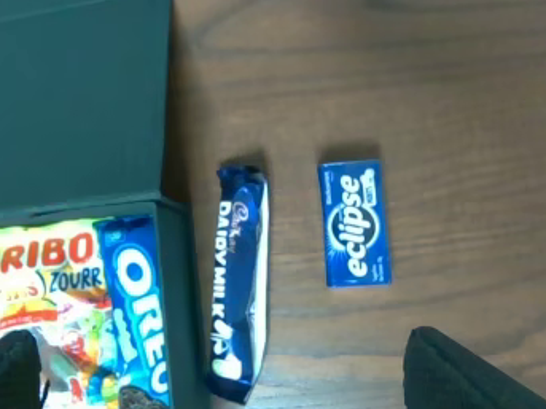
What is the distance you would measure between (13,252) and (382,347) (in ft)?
0.820

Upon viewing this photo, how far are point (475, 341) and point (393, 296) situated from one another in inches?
2.15

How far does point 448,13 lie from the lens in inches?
14.13

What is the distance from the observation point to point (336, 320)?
1.133 feet

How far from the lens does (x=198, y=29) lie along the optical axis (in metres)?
0.369

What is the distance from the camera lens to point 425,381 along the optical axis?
89 millimetres

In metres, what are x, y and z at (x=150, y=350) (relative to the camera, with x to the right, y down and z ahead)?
(-0.073, 0.086, 0.303)

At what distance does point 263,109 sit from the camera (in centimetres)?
36.1

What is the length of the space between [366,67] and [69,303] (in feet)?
0.843

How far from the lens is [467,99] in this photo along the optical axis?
0.353m

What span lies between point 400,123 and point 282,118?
0.078 metres

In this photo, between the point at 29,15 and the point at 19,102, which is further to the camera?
the point at 29,15

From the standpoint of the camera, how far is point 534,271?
341 mm

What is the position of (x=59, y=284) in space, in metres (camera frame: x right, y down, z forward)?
(-0.143, 0.053, 0.333)

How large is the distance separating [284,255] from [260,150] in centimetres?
7.4

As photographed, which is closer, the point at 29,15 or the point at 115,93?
the point at 115,93

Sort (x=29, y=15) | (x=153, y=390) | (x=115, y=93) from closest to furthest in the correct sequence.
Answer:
(x=153, y=390) → (x=115, y=93) → (x=29, y=15)

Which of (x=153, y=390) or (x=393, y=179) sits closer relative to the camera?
(x=153, y=390)

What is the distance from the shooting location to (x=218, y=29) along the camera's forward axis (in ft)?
1.207

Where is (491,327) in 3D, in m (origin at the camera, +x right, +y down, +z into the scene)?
(0.134, 0.075, 0.340)

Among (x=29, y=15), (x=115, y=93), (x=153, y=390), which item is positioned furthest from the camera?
(x=29, y=15)

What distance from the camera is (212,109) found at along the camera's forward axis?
363 millimetres
